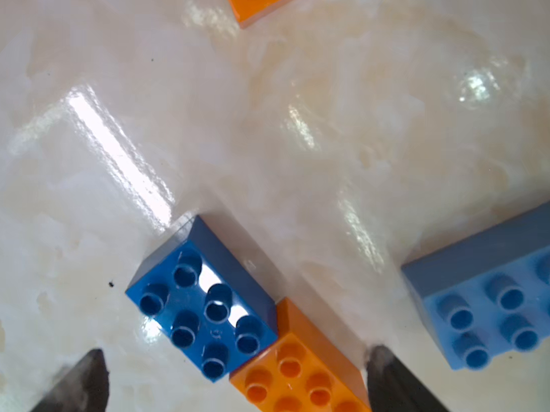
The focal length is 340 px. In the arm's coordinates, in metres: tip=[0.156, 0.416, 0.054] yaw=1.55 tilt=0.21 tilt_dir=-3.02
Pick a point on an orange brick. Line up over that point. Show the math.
Orange brick: pixel (300, 381)
Where the gripper would land: (237, 314)
Gap right in the picture: about 0.024 m
Gap up in the picture: about -0.027 m
Picture right, in the arm's axes = (cos(yaw), sin(yaw)) = (cos(1.55), sin(1.55)) = (0.021, 1.000)
Picture up, in the arm's axes = (-sin(yaw), cos(yaw)) = (-1.000, 0.021)
Move = gap right * picture right + gap up * picture up = 0.024 * (0.021, 1.000) + (-0.027) * (-1.000, 0.021) = (0.028, 0.023) m
Goal = tip + move = (0.156, 0.416) + (0.028, 0.023) = (0.184, 0.439) m
Length of the move = sqrt(0.028^2 + 0.023^2) = 0.036 m
Lined up before moving (within 0.02 m)? 0.036 >= 0.02, so no
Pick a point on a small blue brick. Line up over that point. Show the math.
Small blue brick: pixel (541, 273)
Where the gripper would land: (237, 314)
Gap right in the picture: about 0.098 m
Gap up in the picture: about 0.019 m
Picture right, in the arm's axes = (cos(yaw), sin(yaw)) = (cos(1.55), sin(1.55)) = (0.021, 1.000)
Picture up, in the arm's axes = (-sin(yaw), cos(yaw)) = (-1.000, 0.021)
Move = gap right * picture right + gap up * picture up = 0.098 * (0.021, 1.000) + 0.019 * (-1.000, 0.021) = (-0.017, 0.098) m
Goal = tip + move = (0.156, 0.416) + (-0.017, 0.098) = (0.139, 0.514) m
Length of the move = sqrt((-0.017)^2 + 0.098^2) = 0.099 m
Lined up before moving (within 0.02 m)? 0.099 >= 0.02, so no
